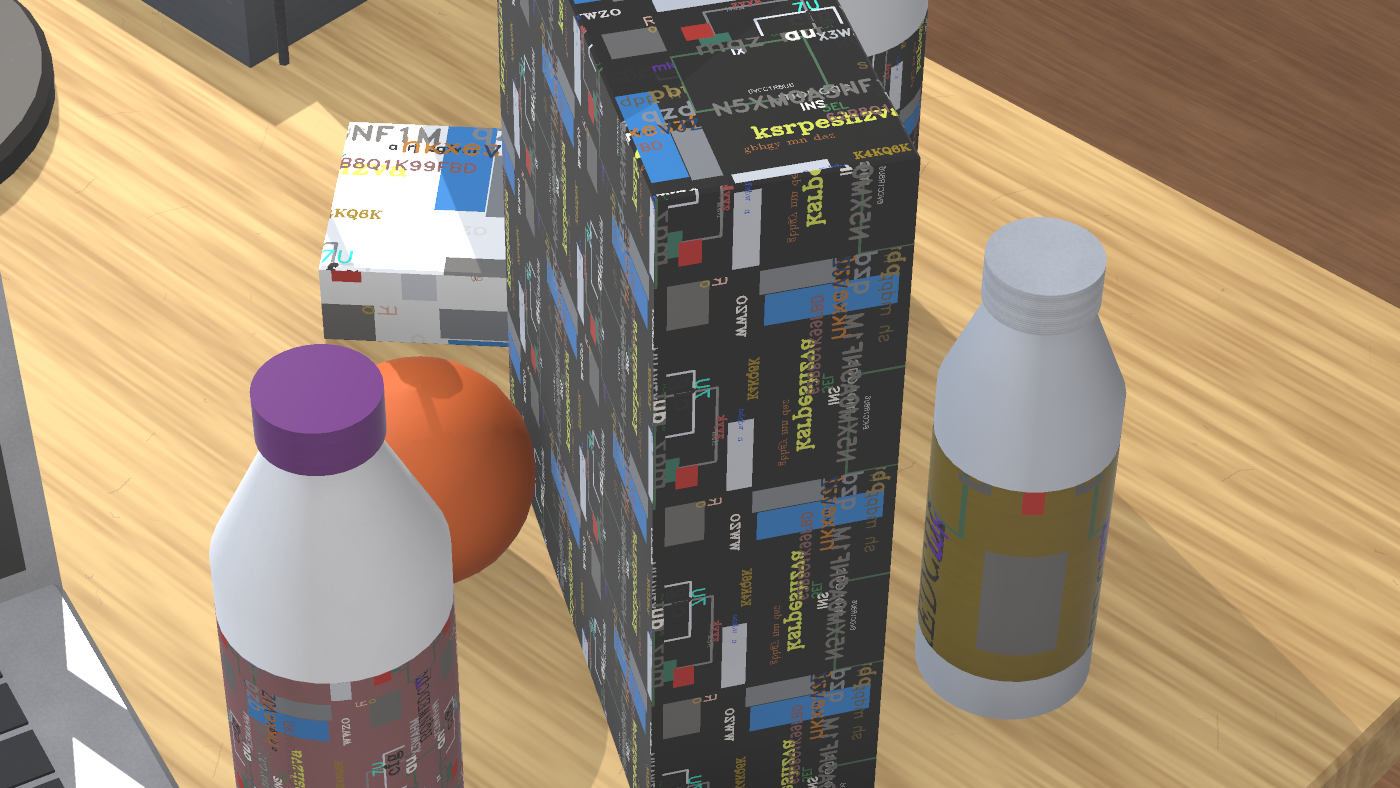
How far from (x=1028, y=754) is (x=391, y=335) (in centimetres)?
24.3

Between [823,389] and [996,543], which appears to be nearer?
[823,389]

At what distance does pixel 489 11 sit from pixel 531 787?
347 mm

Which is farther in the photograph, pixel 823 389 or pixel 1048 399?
pixel 1048 399

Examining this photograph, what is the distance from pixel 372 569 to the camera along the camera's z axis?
766mm

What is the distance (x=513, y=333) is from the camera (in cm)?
94.2

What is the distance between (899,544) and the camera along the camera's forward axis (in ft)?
3.13

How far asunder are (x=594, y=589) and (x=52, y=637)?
14.9cm

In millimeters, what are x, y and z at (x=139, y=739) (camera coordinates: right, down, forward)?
(-147, 90, 880)

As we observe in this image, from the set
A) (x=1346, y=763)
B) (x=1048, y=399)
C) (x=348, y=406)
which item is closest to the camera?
(x=348, y=406)

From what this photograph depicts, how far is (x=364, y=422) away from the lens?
29.46 inches

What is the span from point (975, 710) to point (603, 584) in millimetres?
111

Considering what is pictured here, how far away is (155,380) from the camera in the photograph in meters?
1.00

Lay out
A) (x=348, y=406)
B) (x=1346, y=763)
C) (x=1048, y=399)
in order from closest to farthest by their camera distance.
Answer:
(x=348, y=406), (x=1048, y=399), (x=1346, y=763)

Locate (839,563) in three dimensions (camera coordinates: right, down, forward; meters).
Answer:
(0.034, 0.041, 0.818)

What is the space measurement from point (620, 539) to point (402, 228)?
0.678 ft

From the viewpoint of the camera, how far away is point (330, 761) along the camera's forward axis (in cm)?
79.7

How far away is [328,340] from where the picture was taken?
3.332 ft

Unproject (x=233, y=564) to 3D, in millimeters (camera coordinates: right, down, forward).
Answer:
(-107, 39, 773)

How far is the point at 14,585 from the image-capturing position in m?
0.92

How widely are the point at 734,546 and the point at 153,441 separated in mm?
246

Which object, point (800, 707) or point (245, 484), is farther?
point (800, 707)

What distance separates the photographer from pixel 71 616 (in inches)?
35.93
